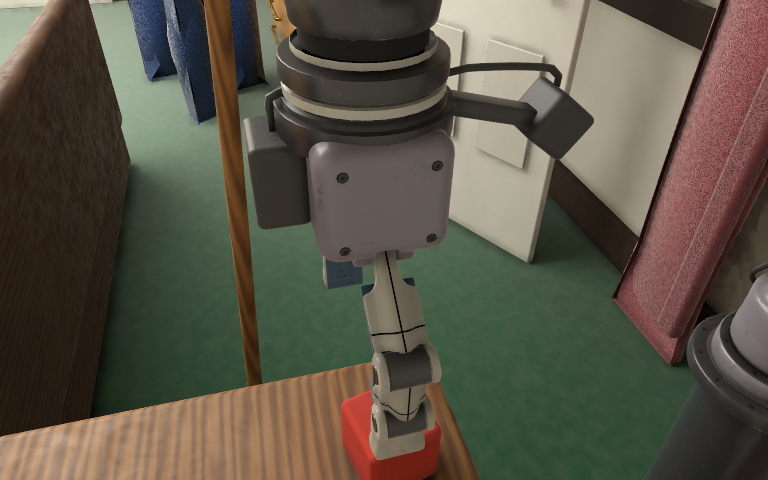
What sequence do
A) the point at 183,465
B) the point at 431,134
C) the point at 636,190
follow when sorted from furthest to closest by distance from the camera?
the point at 636,190 → the point at 183,465 → the point at 431,134

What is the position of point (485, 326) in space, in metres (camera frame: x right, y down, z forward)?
(0.340, 0.290, 1.909)

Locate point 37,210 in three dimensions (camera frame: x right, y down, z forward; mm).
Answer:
(-836, -71, 1373)

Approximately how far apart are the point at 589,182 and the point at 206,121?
2.008 m

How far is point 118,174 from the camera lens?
2.395m

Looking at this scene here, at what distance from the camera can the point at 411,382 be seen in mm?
213

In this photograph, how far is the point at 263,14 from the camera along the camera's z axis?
4.665 m

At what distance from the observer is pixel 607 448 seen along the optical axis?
155.2 centimetres

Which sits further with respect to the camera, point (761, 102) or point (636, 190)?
point (636, 190)

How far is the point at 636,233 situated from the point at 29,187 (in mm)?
1894

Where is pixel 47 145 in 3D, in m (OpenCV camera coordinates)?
(-0.895, -0.251, 1.514)

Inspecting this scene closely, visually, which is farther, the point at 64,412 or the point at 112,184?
the point at 112,184

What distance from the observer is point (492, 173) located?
2111 mm

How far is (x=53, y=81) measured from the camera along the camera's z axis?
164.8cm

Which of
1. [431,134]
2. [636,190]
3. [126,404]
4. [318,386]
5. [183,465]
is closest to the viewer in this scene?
[431,134]

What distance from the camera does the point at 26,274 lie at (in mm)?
1251

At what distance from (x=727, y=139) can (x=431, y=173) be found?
1.501m

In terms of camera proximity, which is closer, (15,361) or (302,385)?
(302,385)

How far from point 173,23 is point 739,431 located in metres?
2.876

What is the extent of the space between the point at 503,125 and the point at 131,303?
56.13 inches

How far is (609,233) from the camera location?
2.167 meters

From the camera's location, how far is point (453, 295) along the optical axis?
2027 mm

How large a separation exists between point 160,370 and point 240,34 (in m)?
2.117
